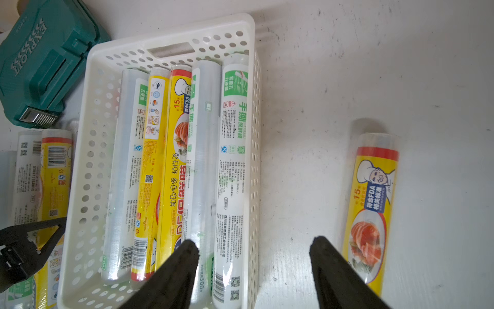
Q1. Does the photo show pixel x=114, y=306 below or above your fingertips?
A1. below

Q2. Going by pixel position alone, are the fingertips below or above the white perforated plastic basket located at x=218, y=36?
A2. below

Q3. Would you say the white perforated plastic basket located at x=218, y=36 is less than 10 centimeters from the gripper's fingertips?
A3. no

